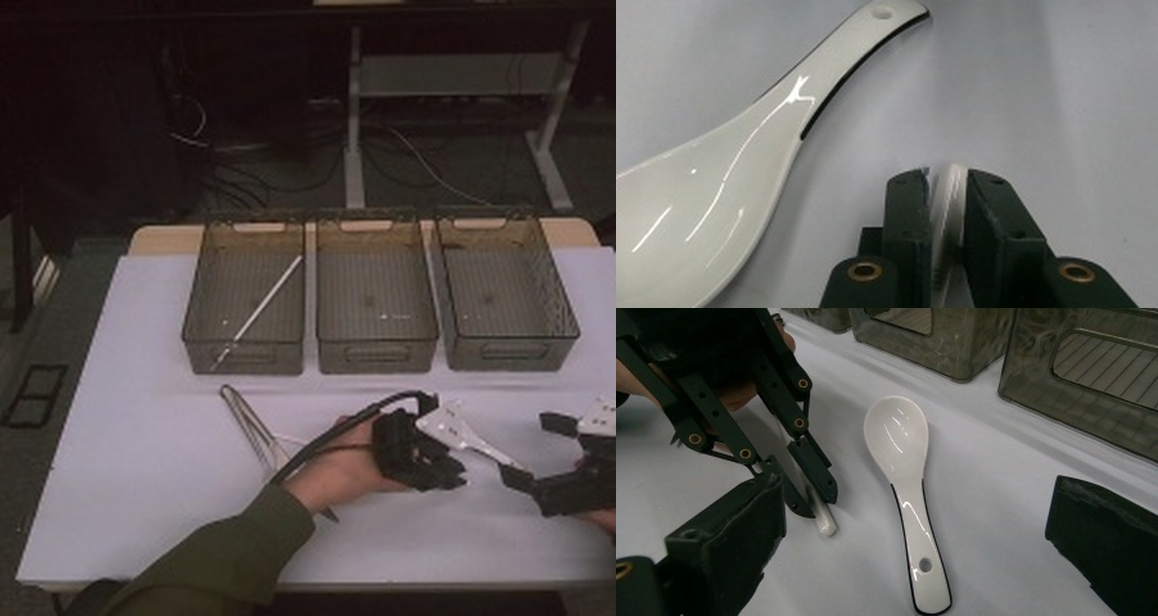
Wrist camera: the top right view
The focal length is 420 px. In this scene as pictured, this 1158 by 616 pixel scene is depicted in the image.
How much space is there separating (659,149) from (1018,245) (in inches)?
4.32

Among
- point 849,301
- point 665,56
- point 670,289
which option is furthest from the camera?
point 665,56

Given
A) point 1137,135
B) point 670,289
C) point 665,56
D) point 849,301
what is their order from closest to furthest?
point 849,301 → point 670,289 → point 1137,135 → point 665,56

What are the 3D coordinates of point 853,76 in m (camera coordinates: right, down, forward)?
(-0.011, -0.025, 0.138)

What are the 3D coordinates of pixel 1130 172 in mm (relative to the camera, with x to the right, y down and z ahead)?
(71, 5, 118)

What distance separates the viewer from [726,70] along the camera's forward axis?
14.2 centimetres

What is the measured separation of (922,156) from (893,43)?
0.044 meters

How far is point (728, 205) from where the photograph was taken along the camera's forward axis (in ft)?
0.374

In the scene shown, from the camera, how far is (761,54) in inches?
5.67

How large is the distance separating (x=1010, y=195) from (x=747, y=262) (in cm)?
7.0

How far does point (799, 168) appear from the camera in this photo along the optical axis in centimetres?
12.3

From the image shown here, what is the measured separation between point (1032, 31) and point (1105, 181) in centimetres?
5.9

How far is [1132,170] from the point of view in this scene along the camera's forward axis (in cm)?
11.8

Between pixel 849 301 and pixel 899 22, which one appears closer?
pixel 849 301

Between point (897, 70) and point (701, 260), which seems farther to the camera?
point (897, 70)

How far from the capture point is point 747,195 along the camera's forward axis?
116 mm

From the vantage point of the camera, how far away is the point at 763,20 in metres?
0.151

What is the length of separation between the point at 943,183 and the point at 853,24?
66 mm

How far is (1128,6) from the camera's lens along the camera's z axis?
14.8 centimetres

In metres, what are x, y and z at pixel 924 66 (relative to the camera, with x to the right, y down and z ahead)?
(0.013, -0.029, 0.139)

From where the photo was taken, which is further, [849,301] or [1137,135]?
[1137,135]

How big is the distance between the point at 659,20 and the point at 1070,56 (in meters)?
0.143

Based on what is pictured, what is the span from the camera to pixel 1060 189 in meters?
0.116
